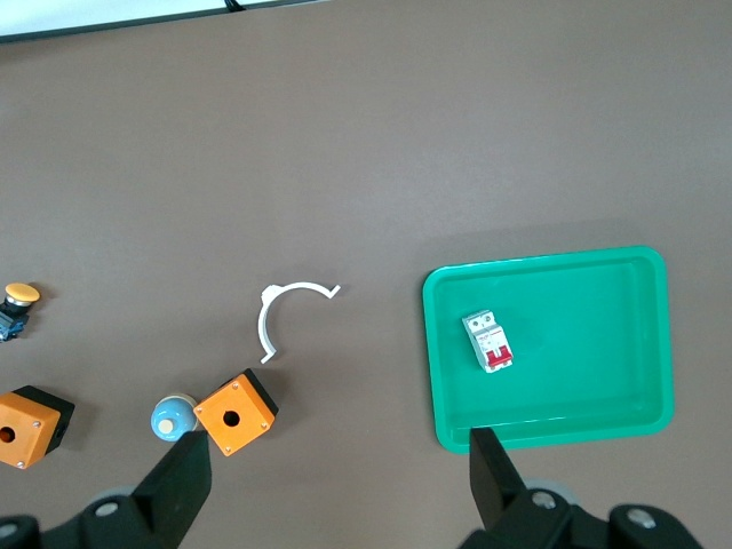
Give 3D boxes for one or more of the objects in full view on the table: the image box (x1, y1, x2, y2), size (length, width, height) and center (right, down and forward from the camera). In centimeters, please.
1. white curved plastic part: [257, 281, 341, 364], [14.9, 7.4, 1.5], [-11.5, 4.8, 62.2] cm

